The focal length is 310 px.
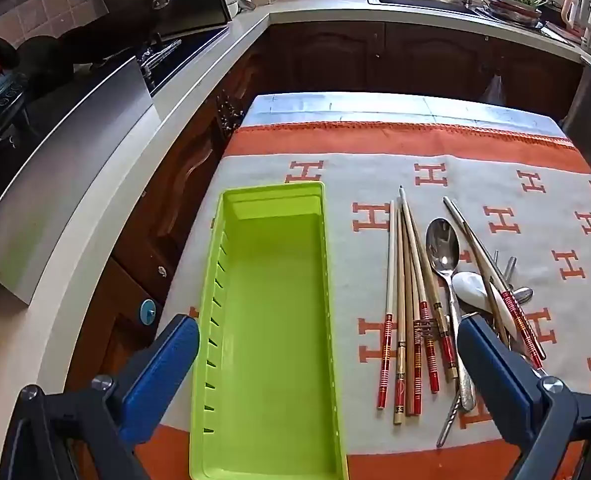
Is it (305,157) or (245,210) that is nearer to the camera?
(245,210)

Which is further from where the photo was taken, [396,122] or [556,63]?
[556,63]

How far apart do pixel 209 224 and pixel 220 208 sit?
2.25 inches

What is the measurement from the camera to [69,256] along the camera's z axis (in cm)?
25.0

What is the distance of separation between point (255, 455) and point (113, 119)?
0.419 meters

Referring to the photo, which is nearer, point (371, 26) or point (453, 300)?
point (453, 300)

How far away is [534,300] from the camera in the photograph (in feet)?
0.849

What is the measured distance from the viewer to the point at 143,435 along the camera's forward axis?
2.71 inches

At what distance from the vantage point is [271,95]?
1.888ft

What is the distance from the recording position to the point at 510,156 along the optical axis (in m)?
0.396

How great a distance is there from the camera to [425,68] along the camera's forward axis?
0.795 m

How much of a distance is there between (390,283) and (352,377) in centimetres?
10.2

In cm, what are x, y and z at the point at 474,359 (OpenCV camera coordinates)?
(6.1, 4.2, 8.7)

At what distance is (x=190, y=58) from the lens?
521mm

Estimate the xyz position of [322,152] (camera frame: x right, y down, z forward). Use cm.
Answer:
(3.8, -12.7, 43.5)

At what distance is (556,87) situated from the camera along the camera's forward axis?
67.9cm

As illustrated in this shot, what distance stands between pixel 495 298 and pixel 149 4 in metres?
0.746

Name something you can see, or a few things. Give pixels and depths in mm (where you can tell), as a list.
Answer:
- steel spoon (443, 242): 299 mm
- lime green tray (271, 477): 200 mm
- stove (52, 133)
- white ceramic spoon (473, 290): 264 mm
